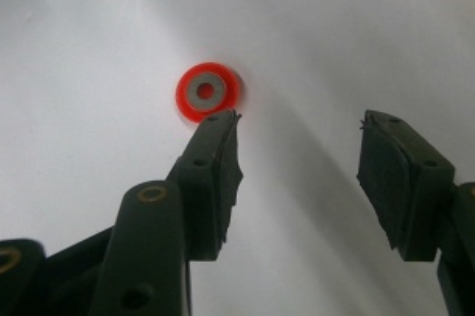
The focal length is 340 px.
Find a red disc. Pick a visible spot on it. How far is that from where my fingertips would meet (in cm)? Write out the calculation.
Where the fingertips would meet: pixel (300, 155), depth ~ 11.2 cm
Red disc: pixel (209, 84), depth ~ 15.5 cm
Forward = object depth - fingertip depth = 15.5 - 11.2 = 4.3 cm
Right of the fingertips ~ -3.8 cm
Down from the fingertips ~ -2.9 cm
Straight-line distance = sqrt(forward**2 + right**2 + down**2) = sqrt(4.3**2 + (-3.8)**2 + (-2.9)**2) = 6.4 cm
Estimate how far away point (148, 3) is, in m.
0.18
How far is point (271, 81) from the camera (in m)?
0.16
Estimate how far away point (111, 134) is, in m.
0.16
